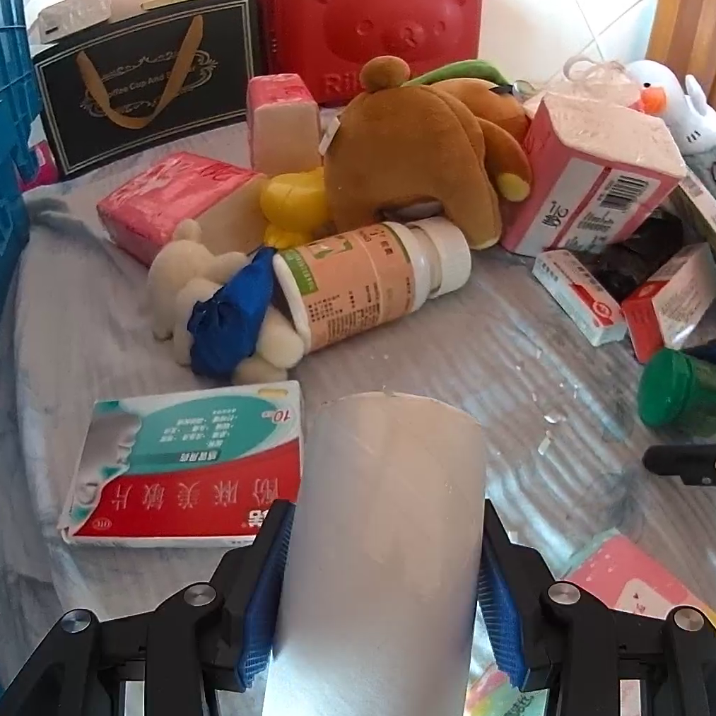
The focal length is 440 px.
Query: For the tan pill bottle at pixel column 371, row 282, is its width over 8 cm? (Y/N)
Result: N.
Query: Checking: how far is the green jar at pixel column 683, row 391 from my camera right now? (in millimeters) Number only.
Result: 177
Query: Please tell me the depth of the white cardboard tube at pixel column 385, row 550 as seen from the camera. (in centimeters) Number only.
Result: 8.0
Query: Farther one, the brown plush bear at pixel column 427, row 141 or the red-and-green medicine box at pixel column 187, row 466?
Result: brown plush bear
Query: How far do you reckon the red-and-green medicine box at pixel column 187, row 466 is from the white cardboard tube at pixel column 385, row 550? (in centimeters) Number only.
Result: 11.5
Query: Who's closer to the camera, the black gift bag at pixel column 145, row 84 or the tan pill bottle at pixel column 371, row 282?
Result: tan pill bottle
